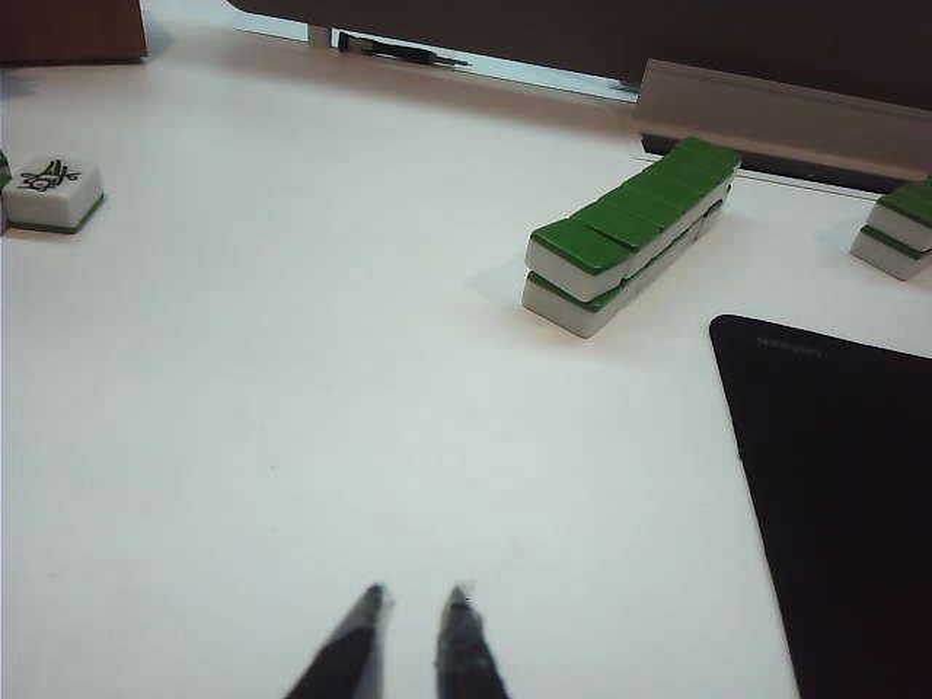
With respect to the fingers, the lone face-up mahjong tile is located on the left.
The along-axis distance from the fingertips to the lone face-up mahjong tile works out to 27.2cm.
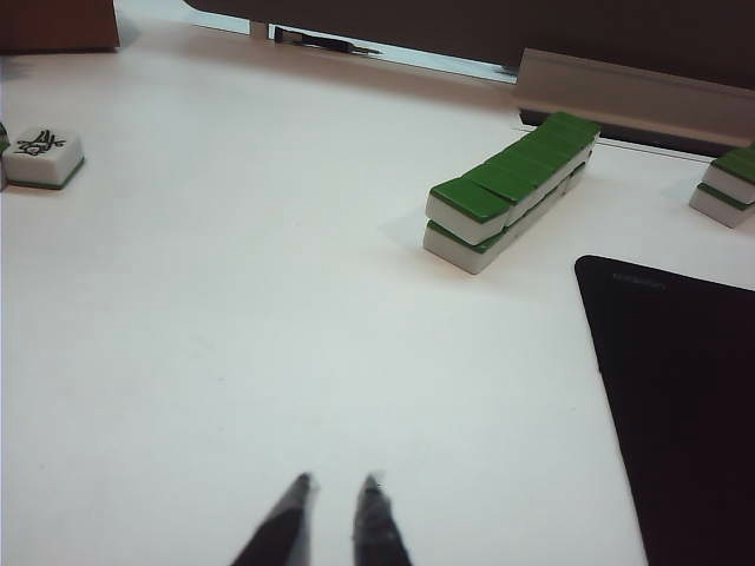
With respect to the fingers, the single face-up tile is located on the left.
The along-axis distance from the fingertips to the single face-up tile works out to 27.3cm.
